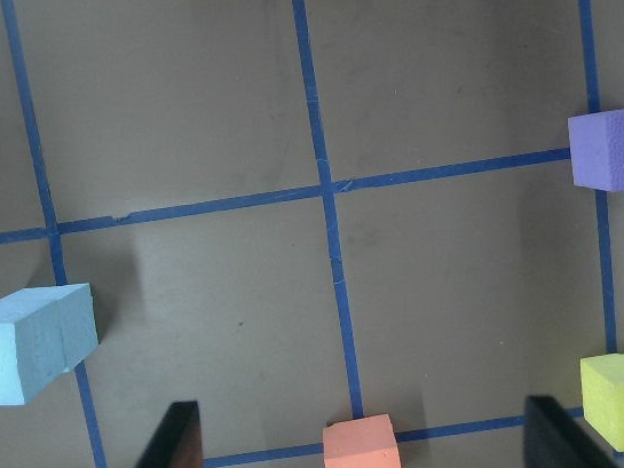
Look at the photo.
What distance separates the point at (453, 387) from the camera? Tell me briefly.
Its depth is about 49.0 cm.
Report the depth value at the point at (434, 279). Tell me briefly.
About 47.4 cm.
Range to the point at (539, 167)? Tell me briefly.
Roughly 45.6 cm.
